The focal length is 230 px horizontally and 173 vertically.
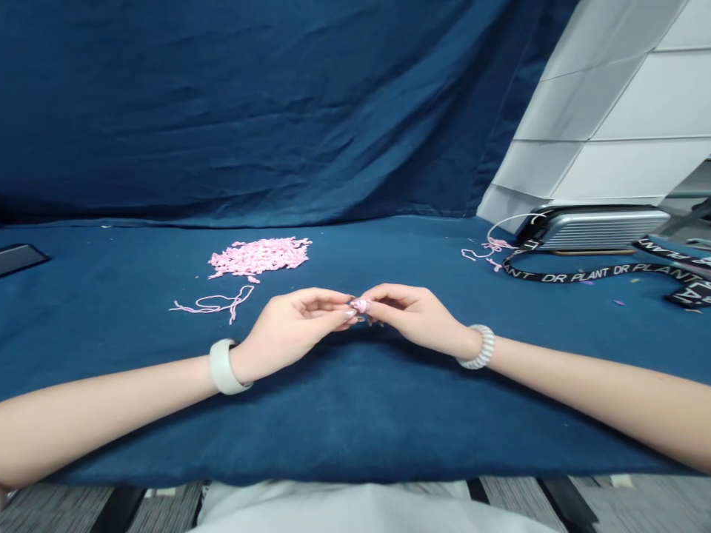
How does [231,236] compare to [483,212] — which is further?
[483,212]

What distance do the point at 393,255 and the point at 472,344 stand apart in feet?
1.02

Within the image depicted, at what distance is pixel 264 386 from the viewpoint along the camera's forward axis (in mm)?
230

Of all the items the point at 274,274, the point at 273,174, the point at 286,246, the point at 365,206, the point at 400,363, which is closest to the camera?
the point at 400,363

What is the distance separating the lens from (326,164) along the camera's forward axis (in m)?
0.58

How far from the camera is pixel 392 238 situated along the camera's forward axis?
593 mm

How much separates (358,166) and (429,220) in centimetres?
30.4

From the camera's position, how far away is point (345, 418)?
211 millimetres

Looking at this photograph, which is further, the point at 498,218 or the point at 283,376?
the point at 498,218

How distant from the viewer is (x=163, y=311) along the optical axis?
0.32 meters

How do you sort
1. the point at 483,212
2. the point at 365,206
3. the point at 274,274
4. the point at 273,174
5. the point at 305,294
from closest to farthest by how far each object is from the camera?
the point at 305,294 → the point at 274,274 → the point at 273,174 → the point at 365,206 → the point at 483,212

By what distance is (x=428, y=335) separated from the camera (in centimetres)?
22.8

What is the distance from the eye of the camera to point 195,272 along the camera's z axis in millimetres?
414

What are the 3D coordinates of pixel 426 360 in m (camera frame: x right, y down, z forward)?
(0.079, 0.142, 0.276)

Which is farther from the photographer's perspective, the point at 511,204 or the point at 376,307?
the point at 511,204

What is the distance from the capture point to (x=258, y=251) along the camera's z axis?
467 mm

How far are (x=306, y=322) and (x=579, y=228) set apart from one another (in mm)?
554

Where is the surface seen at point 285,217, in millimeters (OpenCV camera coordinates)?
(-202, -186, 642)

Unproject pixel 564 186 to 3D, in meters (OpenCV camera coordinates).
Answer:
(0.394, -0.205, 0.493)

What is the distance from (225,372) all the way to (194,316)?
0.19m

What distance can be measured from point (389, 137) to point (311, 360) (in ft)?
2.00

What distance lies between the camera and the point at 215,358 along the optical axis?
17.9 cm

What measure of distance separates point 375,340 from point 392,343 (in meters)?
0.02
